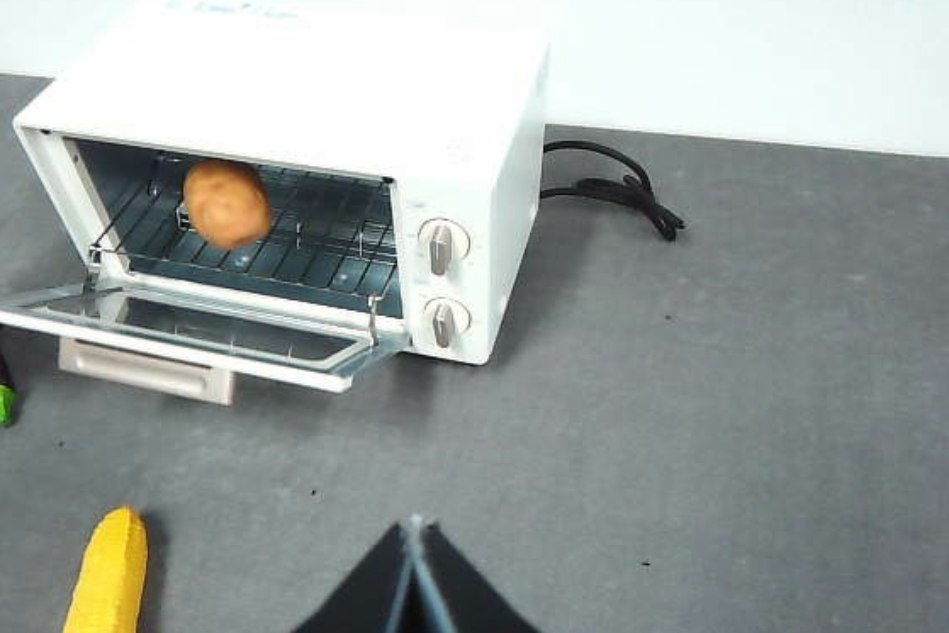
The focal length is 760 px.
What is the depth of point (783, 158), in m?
0.823
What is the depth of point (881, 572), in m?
0.527
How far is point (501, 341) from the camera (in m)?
0.675
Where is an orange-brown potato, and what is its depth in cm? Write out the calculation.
Position in the image: (230, 212)
Edges: (188, 216), (262, 188)
Size in pixels = sqrt((262 - 188)^2 + (216 - 188)^2) = 79 px
Actual size ≈ 5.8 cm
Depth = focal length * actual size / size in pixels = 760 * 5.8 / 79 = 55.8 cm
